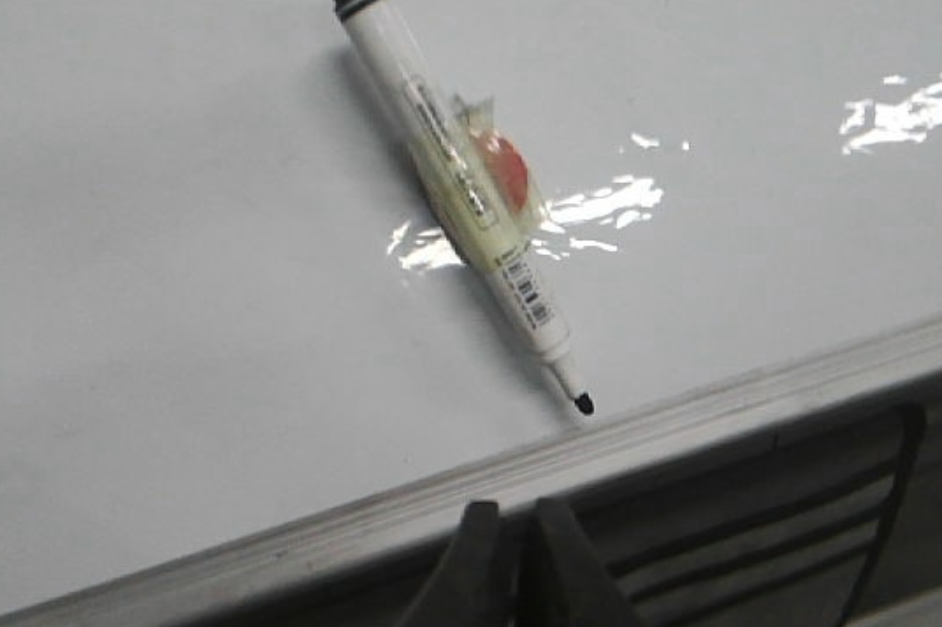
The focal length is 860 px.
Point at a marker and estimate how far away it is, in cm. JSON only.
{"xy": [468, 204], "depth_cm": 23.2}
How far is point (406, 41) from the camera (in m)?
0.220
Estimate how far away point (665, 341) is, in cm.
27.6
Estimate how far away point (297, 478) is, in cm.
26.0
